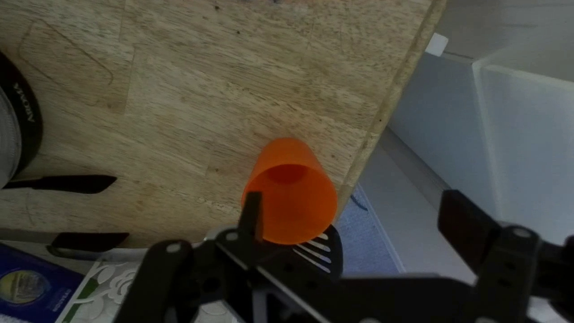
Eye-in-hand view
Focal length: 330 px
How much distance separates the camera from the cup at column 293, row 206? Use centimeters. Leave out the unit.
30.2

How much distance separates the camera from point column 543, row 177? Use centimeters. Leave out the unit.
35.7

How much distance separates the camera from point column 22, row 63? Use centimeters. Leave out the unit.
28.7

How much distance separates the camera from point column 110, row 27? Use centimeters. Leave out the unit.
27.7

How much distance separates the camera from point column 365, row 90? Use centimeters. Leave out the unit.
30.7

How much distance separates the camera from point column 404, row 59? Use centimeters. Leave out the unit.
29.8

